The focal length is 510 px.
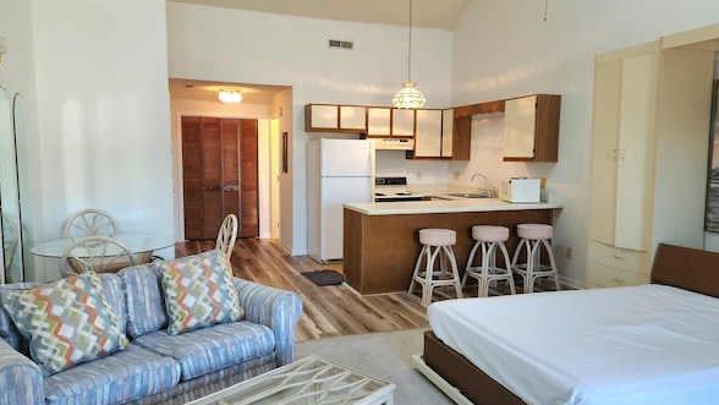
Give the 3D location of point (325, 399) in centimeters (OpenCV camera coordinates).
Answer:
(-14, 80, 207)

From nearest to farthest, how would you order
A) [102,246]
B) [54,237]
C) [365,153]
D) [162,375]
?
[162,375]
[102,246]
[54,237]
[365,153]

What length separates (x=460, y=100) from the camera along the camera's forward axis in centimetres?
728

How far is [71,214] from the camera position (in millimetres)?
4430

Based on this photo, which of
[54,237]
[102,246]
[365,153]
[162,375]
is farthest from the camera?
[365,153]

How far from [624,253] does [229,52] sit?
5.03 m

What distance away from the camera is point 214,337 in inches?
106

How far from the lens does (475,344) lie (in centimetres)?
271

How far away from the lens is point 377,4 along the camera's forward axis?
261 inches

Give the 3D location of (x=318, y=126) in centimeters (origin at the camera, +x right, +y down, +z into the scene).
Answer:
(-53, -99, 665)

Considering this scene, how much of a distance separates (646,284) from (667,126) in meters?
1.18

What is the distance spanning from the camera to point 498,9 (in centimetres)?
636

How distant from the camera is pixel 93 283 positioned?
8.51ft

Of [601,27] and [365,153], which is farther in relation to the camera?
[365,153]

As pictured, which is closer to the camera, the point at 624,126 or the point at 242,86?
the point at 624,126

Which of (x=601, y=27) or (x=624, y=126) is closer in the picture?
(x=624, y=126)

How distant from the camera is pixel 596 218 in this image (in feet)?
14.1

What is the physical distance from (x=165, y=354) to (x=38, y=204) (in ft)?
8.34

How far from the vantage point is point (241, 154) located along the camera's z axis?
8373mm

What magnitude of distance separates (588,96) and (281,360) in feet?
13.1

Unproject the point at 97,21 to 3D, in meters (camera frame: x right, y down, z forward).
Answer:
(-2.25, -1.55, 4.42)

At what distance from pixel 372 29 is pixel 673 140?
4.45 meters

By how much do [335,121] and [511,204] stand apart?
2.64 metres
